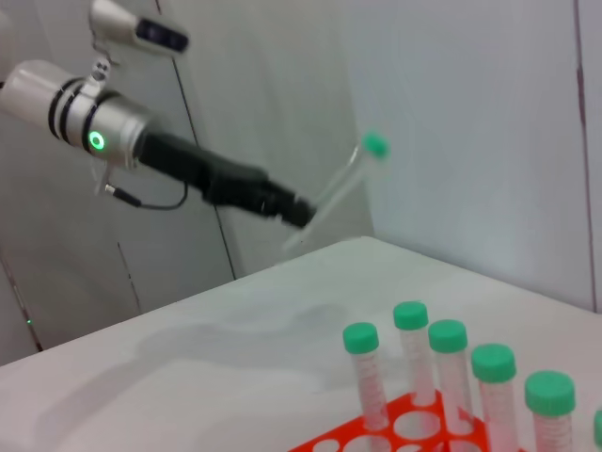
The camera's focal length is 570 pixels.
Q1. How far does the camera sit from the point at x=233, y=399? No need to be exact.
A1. 21 in.

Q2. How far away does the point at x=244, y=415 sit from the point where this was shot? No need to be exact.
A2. 20 in.

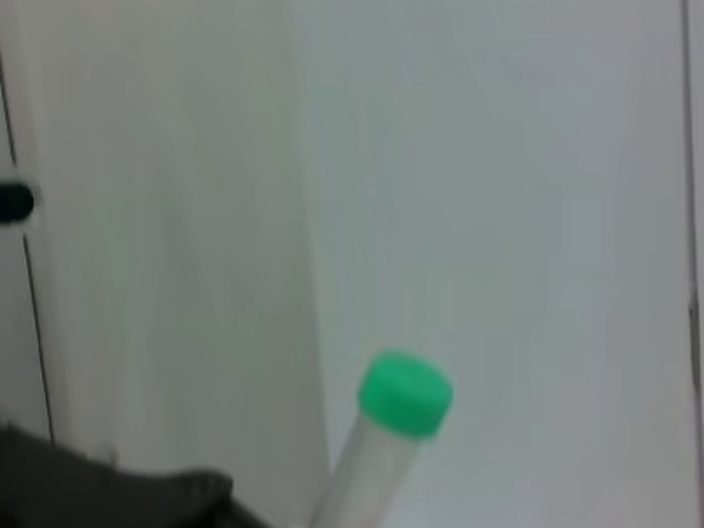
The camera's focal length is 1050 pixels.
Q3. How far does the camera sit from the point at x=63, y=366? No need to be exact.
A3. 62 in.

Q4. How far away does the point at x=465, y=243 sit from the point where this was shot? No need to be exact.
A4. 26 in.

